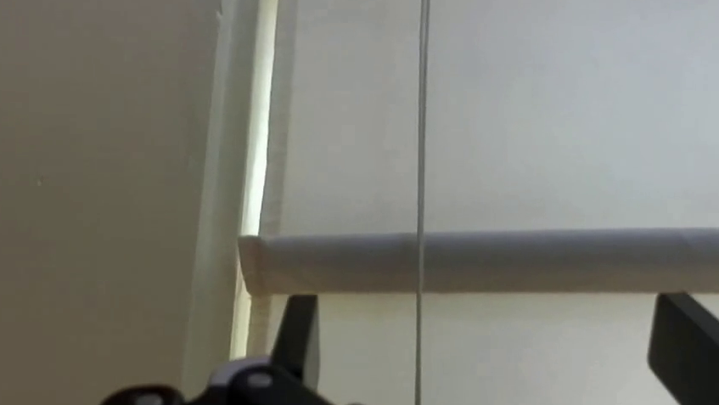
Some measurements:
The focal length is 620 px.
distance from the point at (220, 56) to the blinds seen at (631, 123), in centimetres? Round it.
16 cm
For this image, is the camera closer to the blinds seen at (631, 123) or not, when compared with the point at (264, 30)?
Yes
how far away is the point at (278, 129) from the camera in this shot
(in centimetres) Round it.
27 cm
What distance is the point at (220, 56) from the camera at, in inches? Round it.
10 in
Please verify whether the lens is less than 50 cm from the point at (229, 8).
Yes
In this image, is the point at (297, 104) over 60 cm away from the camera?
No
